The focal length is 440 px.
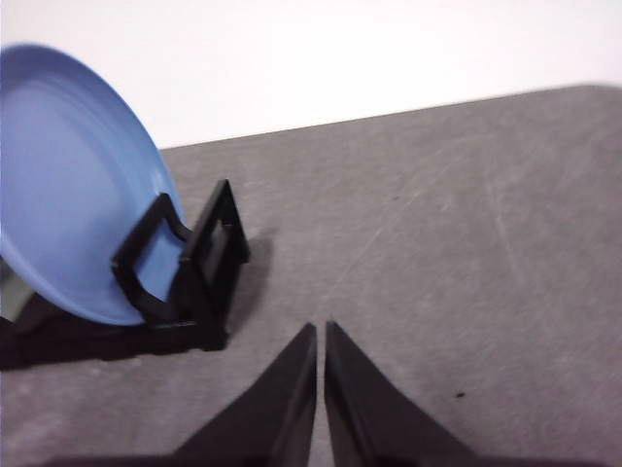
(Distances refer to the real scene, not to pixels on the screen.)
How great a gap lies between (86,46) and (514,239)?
24.77 inches

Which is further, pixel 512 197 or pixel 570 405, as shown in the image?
pixel 512 197

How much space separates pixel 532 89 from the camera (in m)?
0.668

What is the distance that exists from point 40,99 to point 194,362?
0.209 m

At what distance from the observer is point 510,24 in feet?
2.043

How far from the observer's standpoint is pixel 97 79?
1.125ft

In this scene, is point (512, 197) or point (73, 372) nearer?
point (73, 372)

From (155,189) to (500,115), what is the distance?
47.2 cm

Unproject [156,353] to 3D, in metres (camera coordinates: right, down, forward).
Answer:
(-0.115, 0.086, 0.312)

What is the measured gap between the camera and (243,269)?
1.264 ft

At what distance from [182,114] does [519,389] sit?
0.611 metres

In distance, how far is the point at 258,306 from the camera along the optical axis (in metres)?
0.340

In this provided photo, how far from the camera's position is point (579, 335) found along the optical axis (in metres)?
0.269

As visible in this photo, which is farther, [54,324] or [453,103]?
[453,103]

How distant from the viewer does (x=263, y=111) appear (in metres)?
0.683

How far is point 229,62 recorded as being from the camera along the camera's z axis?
64.7cm

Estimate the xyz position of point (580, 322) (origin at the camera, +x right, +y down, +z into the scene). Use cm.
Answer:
(16.5, 5.7, 27.8)

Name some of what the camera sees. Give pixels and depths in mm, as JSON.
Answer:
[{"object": "blue plate", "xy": [73, 186], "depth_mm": 316}]
